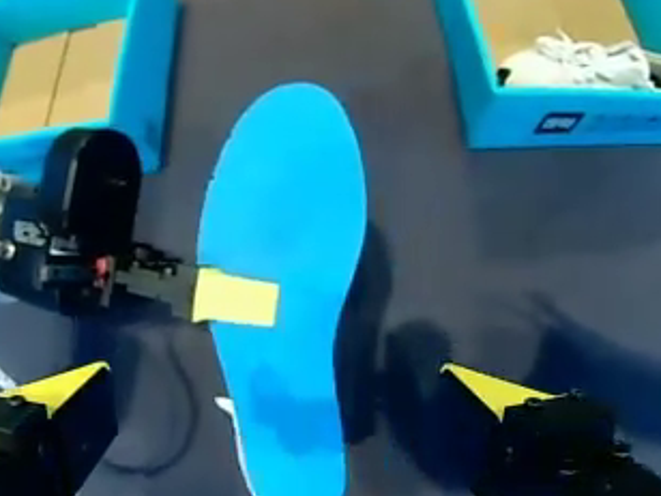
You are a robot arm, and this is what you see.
Out of the point at (194, 421) and the point at (108, 74), closest to the camera is the point at (194, 421).
From where the picture was taken, the point at (462, 63) is about 20.2 inches away.
From the viewpoint of this photo, the point at (110, 159) is 9.4 inches away.
The distance from the camera to the point at (400, 293) is 20.5 inches.
The vector from the point at (194, 421) to the point at (207, 282) has a length of 14.4 inches.
The point at (207, 282) sits 8.3 inches from the camera.
